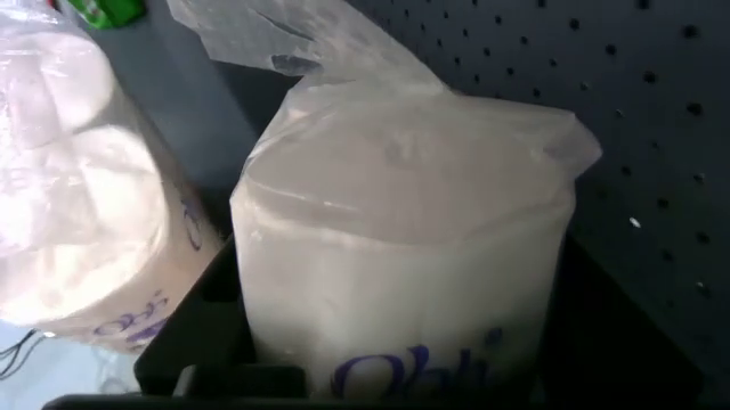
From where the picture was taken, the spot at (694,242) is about 19.6 centimetres away.
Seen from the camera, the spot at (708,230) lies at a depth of 18.8 centimetres.
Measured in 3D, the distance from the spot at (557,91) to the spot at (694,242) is 11.3 centimetres.
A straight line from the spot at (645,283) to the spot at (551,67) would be 14.5 centimetres long.
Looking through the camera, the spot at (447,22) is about 29.9 centimetres away.
